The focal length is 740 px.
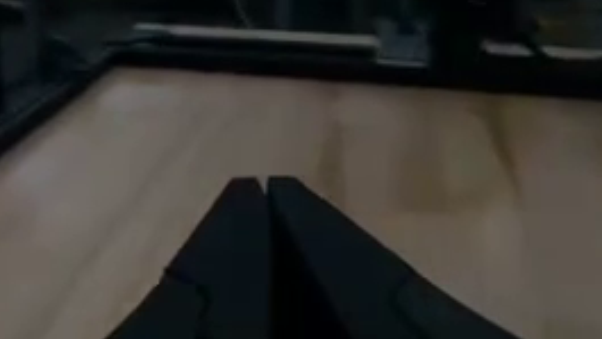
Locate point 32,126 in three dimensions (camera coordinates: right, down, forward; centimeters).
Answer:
(-23.4, -3.7, 61.7)

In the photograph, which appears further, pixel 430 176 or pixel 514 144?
pixel 514 144

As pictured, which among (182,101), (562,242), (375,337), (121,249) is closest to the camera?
(375,337)

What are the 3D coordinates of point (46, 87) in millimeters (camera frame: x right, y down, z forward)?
(-242, -77, 671)

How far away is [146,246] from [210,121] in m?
0.219

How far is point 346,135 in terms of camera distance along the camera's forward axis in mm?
639

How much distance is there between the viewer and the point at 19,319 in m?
0.385

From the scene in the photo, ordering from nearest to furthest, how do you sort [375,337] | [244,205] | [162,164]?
[375,337], [244,205], [162,164]

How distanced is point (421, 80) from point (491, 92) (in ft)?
0.224

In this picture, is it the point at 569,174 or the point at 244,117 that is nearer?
the point at 569,174

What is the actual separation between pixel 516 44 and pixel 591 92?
0.082 meters

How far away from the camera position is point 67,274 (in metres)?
0.428

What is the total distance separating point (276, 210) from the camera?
0.093 m

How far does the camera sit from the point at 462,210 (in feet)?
1.735

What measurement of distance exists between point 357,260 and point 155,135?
21.91 inches

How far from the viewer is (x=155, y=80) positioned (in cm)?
75.0

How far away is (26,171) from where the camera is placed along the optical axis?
547 millimetres

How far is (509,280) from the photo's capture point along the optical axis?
453 millimetres

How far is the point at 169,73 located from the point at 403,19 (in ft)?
0.978

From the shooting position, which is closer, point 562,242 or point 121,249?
point 121,249

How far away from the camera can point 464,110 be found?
70.8 cm

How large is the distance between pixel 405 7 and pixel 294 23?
2.366 m

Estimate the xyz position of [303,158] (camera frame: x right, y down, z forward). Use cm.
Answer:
(0.0, -1.0, 59.5)
